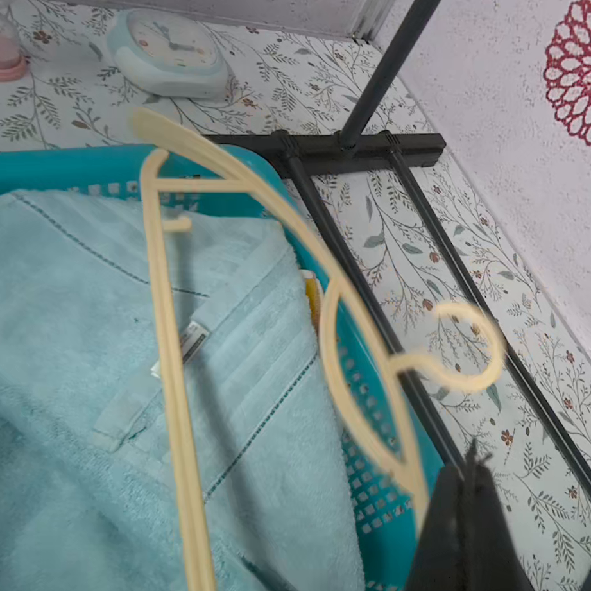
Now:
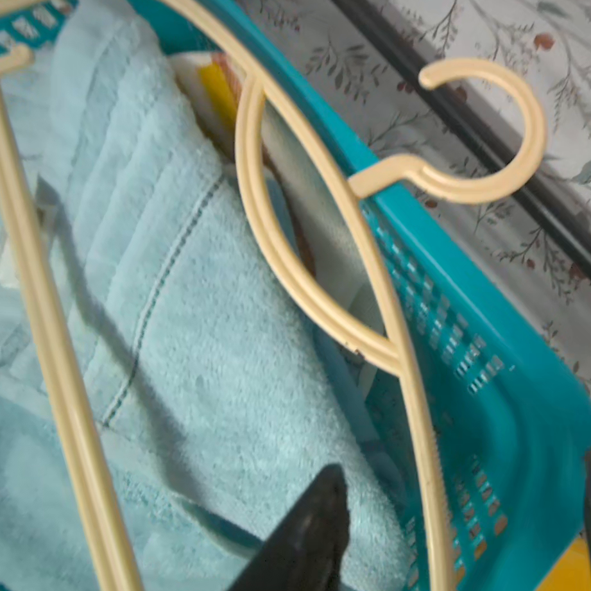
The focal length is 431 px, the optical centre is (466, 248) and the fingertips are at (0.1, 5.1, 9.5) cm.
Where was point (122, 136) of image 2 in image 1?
[273, 307]
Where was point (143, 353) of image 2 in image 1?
[250, 449]
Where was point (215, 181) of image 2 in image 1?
[314, 350]
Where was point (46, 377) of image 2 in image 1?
[174, 452]
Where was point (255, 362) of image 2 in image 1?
[320, 470]
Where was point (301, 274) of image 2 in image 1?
[357, 415]
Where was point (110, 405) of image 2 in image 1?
[212, 481]
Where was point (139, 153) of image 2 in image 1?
[282, 322]
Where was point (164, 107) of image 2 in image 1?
[301, 300]
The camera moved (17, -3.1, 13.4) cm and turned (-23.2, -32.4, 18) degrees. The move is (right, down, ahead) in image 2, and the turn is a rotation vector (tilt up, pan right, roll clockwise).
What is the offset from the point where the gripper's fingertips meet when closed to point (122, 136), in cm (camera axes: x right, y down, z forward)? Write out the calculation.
In image 1: (273, 307)
Lens distortion: small
Without the rotation = (273, 307) rotated by (23.2, 32.4, -18) degrees = (525, 146)
Parallax in x = 525 - 122 = 403 px
Pixels from centre = 525 - 466 = 59 px
Depth = (focal length * move right - pixels from centre * move ahead) / parallax = (431 * 17 - 59 * 13.4) / 403 = (7327 - 790.6) / 403 = 6536.4 / 403 = 16.2 cm
Right of the camera ~ -13.0 cm
Down from the camera ~ -3.9 cm
Offset = (right, down, depth) - fingertips = (-13.0, -3.9, 16.2) - (0.1, 5.1, 9.5) = (-13.1, -9.0, 6.7) cm
Between the fingers? no
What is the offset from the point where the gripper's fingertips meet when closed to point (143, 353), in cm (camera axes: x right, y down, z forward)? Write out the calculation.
In image 1: (250, 449)
Lens distortion: small
Without the rotation = (250, 449) rotated by (23.2, 32.4, -18) degrees = (551, 264)
Parallax in x = 551 - 143 = 408 px
Pixels from centre = 551 - 466 = 85 px
Depth = (focal length * move right - pixels from centre * move ahead) / parallax = (431 * 17 - 85 * 13.4) / 408 = (7327 - 1139) / 408 = 6188 / 408 = 15.2 cm
Right of the camera ~ -11.4 cm
Down from the camera ~ 3.5 cm
Offset = (right, down, depth) - fingertips = (-11.4, 3.5, 15.2) - (0.1, 5.1, 9.5) = (-11.5, -1.6, 5.7) cm
Between the fingers? no
